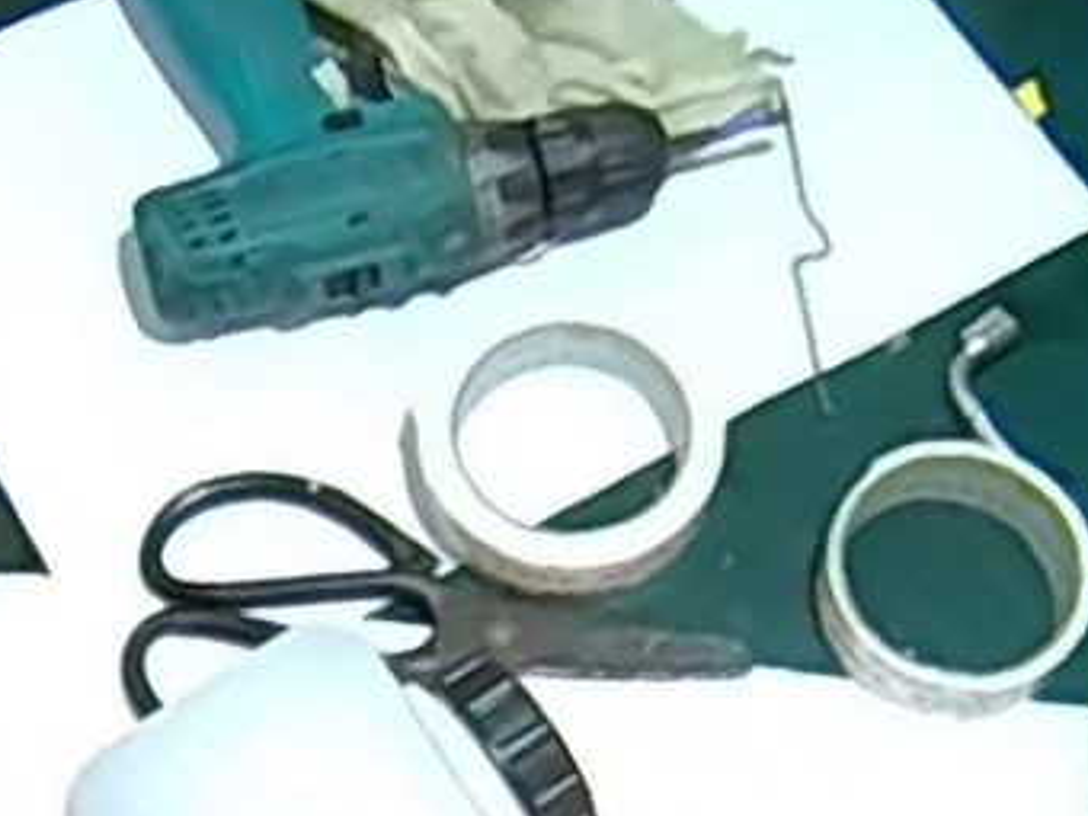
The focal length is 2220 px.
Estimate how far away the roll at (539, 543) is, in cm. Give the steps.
Endpoints: (402, 457), (725, 457)
Physical size ≈ 10.9 cm
Size in the image = 725 - 402 = 323 px
Distance from the camera = focal length · physical size / size in the image = 2220 · 10.9 / 323 = 74.9 cm
